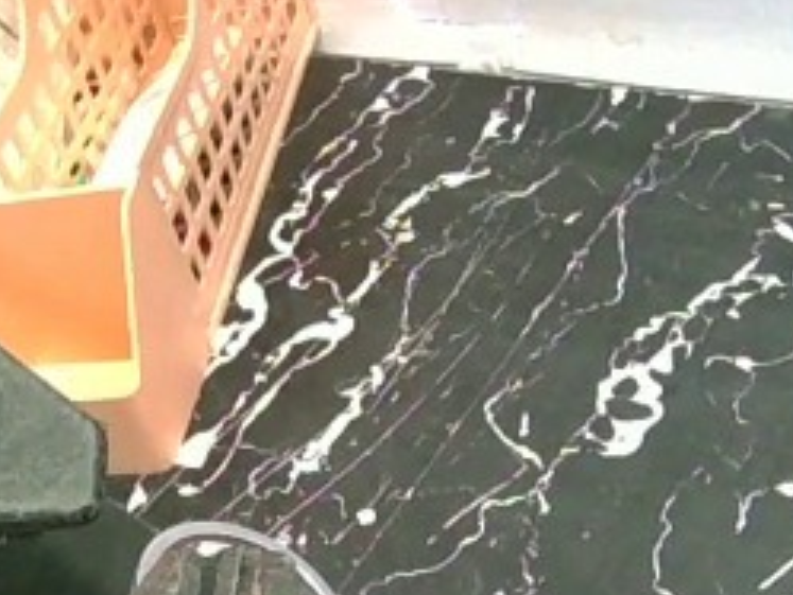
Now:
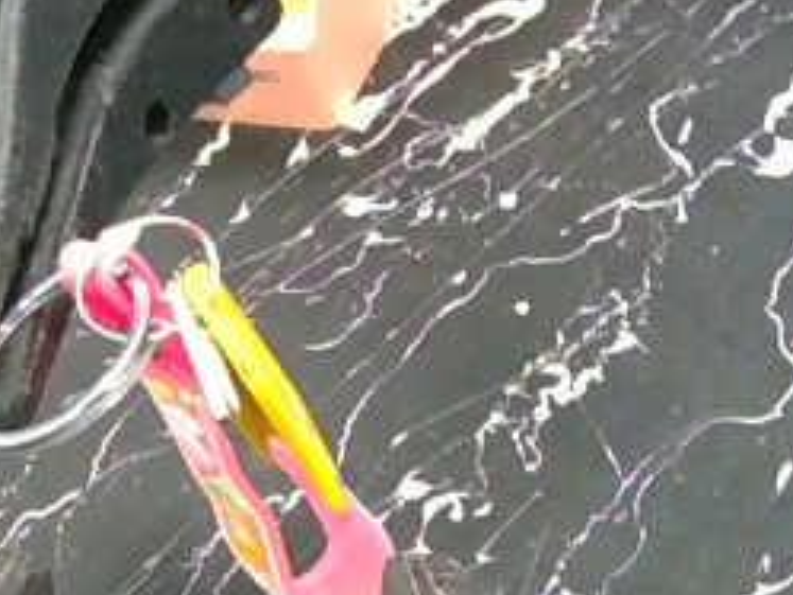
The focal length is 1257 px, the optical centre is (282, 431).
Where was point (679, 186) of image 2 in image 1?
[534, 478]
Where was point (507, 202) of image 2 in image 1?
[366, 518]
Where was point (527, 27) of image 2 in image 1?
[342, 346]
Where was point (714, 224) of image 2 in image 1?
[578, 510]
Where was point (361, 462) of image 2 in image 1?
out of view
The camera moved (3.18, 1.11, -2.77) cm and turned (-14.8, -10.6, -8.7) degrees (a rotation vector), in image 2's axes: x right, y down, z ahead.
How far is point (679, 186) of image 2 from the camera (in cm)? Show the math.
Match in image 1: (534, 478)
Lens distortion: small
Without the rotation = (534, 478) rotated by (14.8, 10.6, 8.7) degrees = (811, 202)
Parallax in x = 811 - 679 = 132 px
Pixels from centre = 811 - 282 = 529 px
Depth = (focal length * move right - pixels from centre * move ahead) / parallax = (1257 * 3.18 - 529 * (-2.77)) / 132 = (3997.26 - (-1465.33)) / 132 = 5462.59 / 132 = 41.4 cm
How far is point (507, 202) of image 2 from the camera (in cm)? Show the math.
Match in image 1: (366, 518)
Lens distortion: small
Without the rotation = (366, 518) rotated by (14.8, 10.6, 8.7) degrees = (619, 219)
Parallax in x = 619 - 507 = 112 px
Pixels from centre = 619 - 282 = 337 px
Depth = (focal length * move right - pixels from centre * move ahead) / parallax = (1257 * 3.18 - 337 * (-2.77)) / 112 = (3997.26 - (-933.49)) / 112 = 4930.75 / 112 = 44.0 cm
